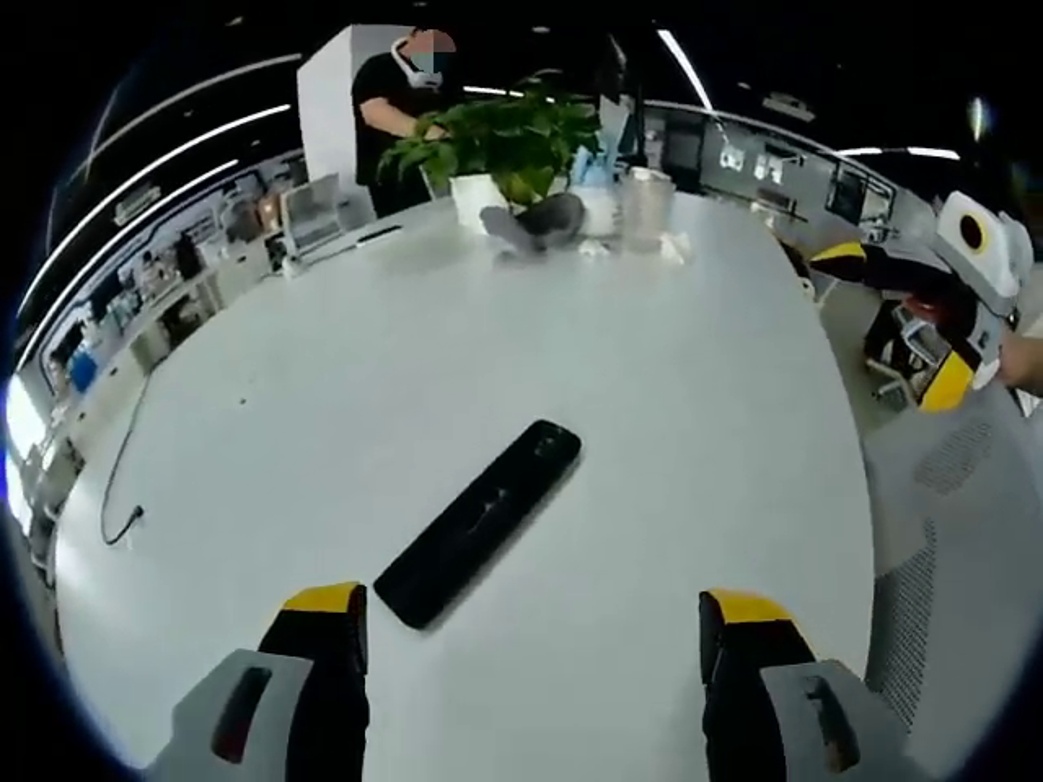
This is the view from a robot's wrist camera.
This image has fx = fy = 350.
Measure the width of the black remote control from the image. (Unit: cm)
4.0
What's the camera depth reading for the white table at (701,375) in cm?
28.2
